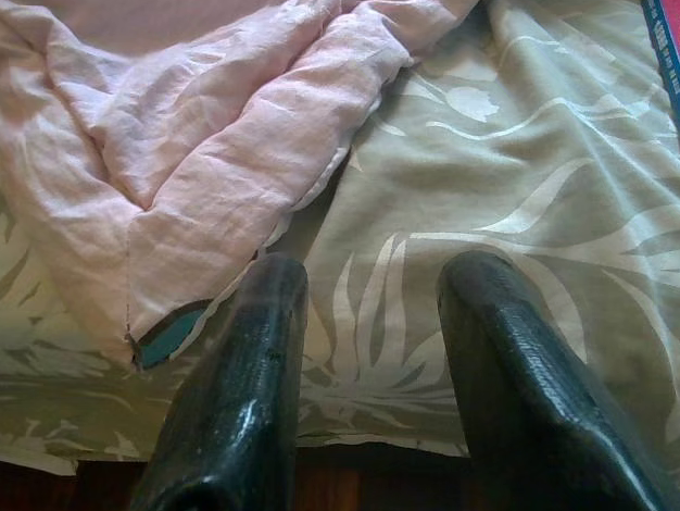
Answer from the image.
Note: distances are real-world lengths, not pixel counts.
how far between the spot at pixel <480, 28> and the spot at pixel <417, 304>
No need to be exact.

Around 14 cm.

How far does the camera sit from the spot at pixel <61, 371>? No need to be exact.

Around 18 cm.

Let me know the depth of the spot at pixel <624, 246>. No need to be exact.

Around 15 cm.

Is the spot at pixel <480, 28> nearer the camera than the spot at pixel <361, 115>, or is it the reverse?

The spot at pixel <361, 115>.

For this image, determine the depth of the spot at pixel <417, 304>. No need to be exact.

Around 16 cm.

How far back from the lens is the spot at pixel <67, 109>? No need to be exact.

Around 14 cm.

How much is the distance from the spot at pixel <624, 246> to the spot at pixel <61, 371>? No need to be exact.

Around 22 cm.

